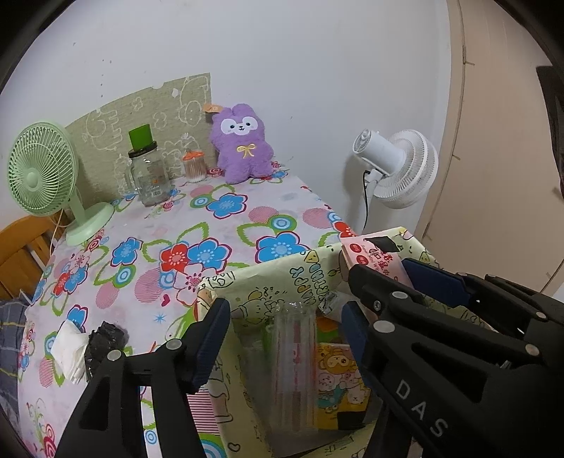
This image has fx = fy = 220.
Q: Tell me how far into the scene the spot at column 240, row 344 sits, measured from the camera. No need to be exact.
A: I'd estimate 19 centimetres.
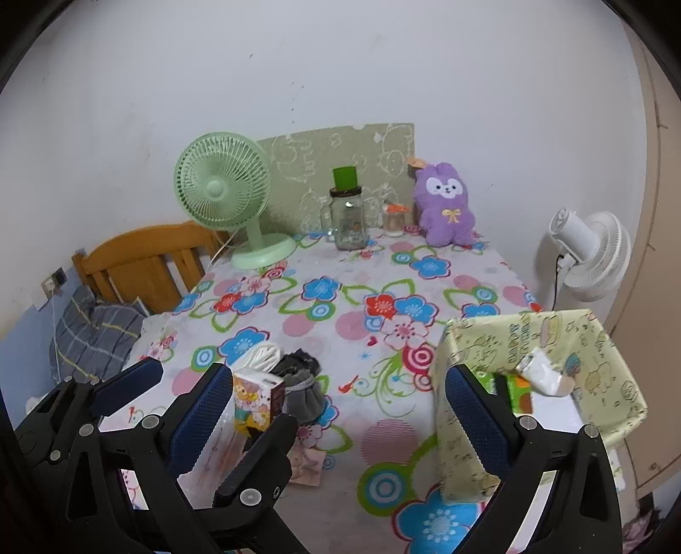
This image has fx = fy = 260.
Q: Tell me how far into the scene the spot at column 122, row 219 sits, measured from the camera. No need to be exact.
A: I'd estimate 72 centimetres.
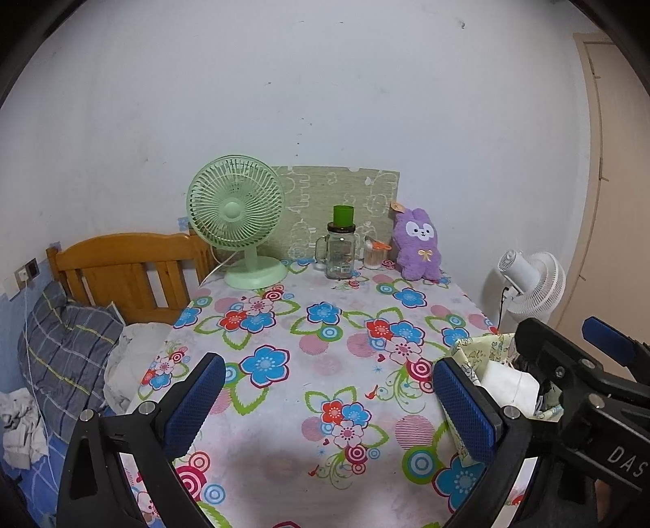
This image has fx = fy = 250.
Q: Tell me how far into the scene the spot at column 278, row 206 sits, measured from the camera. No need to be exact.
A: I'd estimate 51 centimetres.
